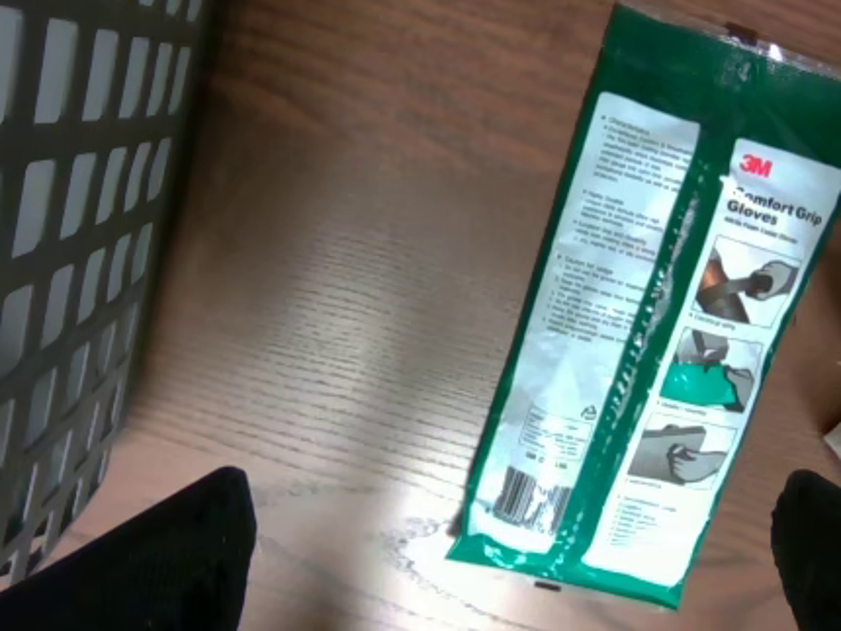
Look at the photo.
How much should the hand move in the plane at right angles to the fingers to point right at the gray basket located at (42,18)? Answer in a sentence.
The alignment correction needed for the gray basket in the gripper's own frame is 4.3in to the left and 2.5in up.

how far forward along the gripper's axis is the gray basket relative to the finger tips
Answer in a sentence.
Moving straight along its axis, the tool tip reaches the level of the gray basket after 3.5in.

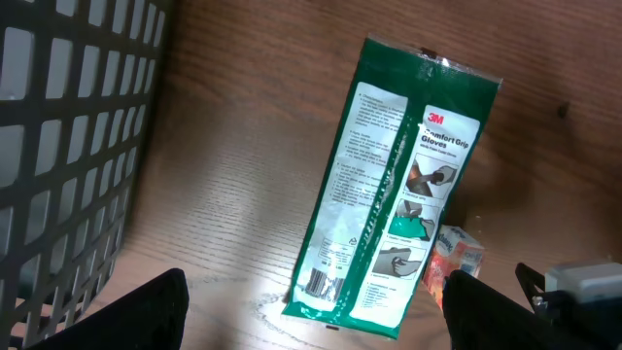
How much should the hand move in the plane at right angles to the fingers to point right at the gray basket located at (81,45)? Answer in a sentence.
The alignment correction needed for the gray basket in the gripper's own frame is 4.3in to the left and 2.5in up.

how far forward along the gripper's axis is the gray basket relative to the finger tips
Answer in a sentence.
Moving straight along its axis, the tool tip reaches the level of the gray basket after 3.5in.

